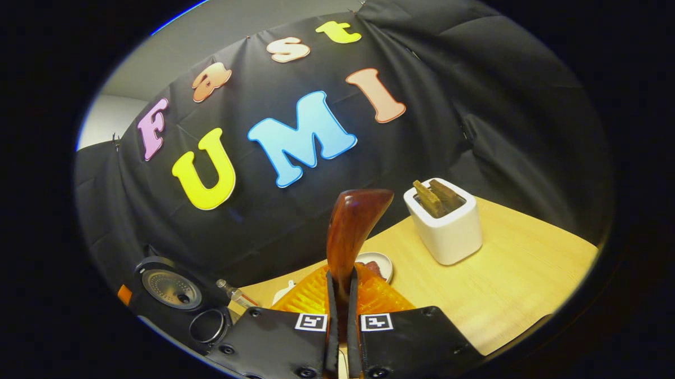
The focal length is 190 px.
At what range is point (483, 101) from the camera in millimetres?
463

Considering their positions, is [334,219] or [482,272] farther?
[482,272]

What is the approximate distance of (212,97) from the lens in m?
0.584

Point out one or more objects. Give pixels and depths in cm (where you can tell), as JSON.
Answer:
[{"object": "wooden table", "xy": [516, 274]}, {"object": "small bottle", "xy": [234, 291], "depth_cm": 45.2}, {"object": "cooker", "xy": [169, 288]}, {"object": "holder", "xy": [445, 223], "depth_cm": 28.1}]

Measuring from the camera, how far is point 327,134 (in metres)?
0.675

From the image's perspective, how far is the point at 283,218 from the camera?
0.707 m

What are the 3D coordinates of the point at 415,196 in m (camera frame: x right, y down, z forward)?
(0.208, 0.021, 0.449)

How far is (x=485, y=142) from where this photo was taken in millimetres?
577

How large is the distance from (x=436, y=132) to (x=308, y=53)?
2.485 feet

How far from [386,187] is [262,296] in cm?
74.1

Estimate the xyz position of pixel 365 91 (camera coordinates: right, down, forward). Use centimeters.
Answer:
(11.5, -47.6, 66.3)

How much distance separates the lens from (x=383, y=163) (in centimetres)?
72.3

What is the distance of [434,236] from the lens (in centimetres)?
31.5

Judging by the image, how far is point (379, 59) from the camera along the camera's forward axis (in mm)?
649

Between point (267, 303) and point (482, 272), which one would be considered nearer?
point (482, 272)

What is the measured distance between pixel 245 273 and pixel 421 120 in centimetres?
118.1

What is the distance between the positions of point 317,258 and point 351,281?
70.9 centimetres

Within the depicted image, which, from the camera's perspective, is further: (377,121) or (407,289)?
(377,121)
